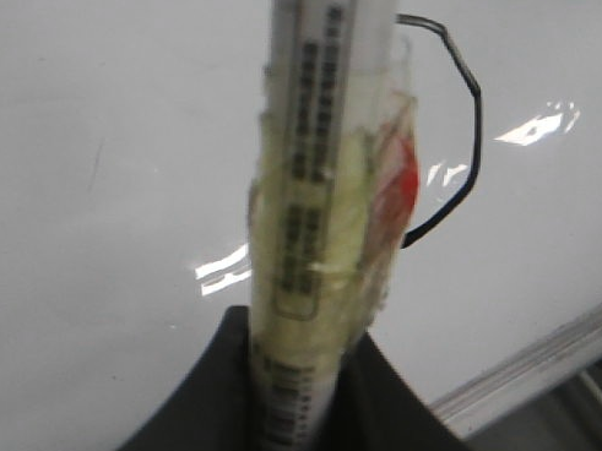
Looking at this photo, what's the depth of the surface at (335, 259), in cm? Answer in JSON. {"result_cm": 7.8}
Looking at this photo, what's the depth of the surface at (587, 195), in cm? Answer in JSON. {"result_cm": 27.5}
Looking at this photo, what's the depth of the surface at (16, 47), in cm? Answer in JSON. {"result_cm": 17.7}
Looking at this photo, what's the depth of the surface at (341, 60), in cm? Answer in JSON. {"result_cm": 6.5}
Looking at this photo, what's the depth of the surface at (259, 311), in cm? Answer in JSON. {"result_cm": 9.7}
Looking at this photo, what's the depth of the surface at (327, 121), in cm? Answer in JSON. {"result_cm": 6.9}
